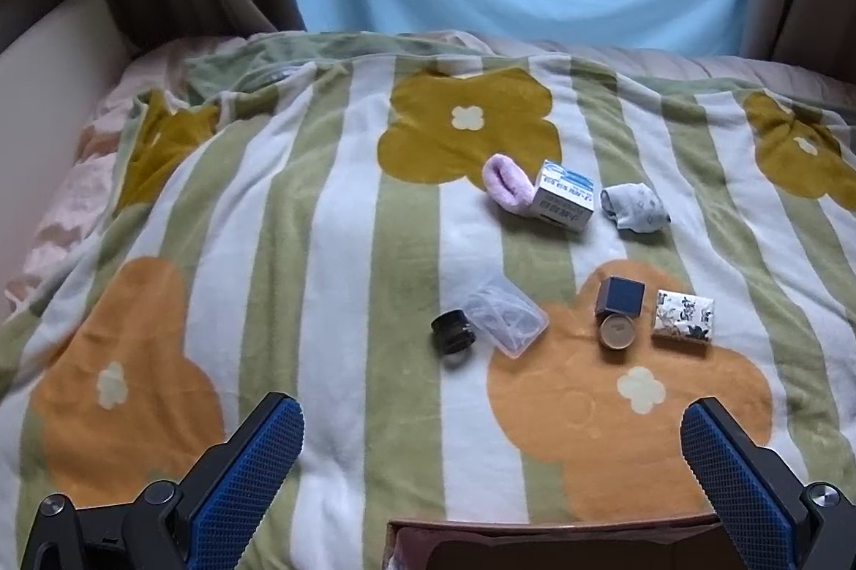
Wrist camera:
What gripper opening do I need for the cardboard box at column 564, row 194 (centimeters)? Answer in JSON.

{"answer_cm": 6.9}

For this photo, is the pink sock at column 507, row 181 or the blue box at column 621, row 297 closer to the camera? Answer in JSON.

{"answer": "blue box"}

